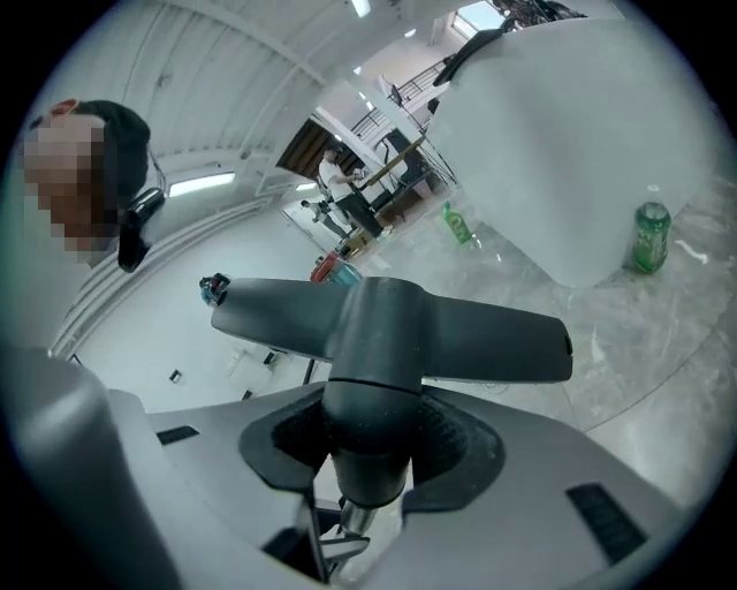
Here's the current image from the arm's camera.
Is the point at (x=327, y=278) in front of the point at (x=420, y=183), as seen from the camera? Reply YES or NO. YES
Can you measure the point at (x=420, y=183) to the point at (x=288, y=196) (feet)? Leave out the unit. 15.1
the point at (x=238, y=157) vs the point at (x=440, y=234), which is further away point at (x=238, y=157)
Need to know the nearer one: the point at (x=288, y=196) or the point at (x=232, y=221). point at (x=232, y=221)
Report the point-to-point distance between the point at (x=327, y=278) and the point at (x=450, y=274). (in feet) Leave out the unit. 2.5
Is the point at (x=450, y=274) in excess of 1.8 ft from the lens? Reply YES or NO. YES
